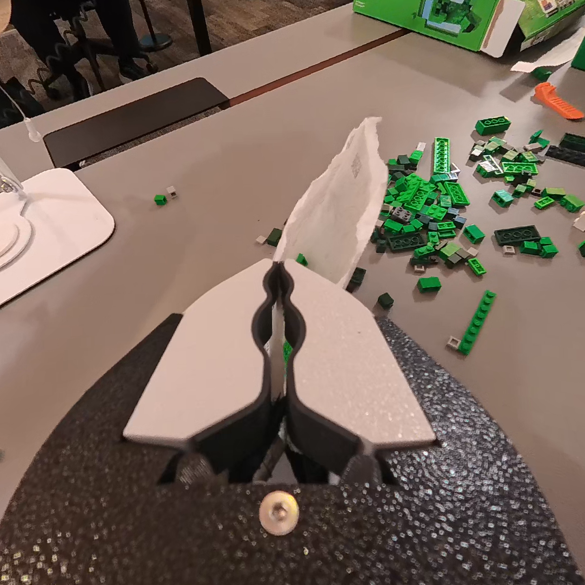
Find the distance between the grey table seen at <150, 282> and the camera. [cm] No need to be exact. Return JSON.
Answer: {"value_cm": 30}
How far is point <125, 210> from where the picture was taken in cm? No need to be exact. Return JSON.
Answer: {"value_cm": 36}
Find which of the torn white paper bag seen at <335, 204> and point <118, 182> lies farther from the camera. Return JSON.
Answer: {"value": "point <118, 182>"}
What distance separates point <288, 254> from the camera in cm? No need to be exact. Return JSON.
Answer: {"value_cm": 14}
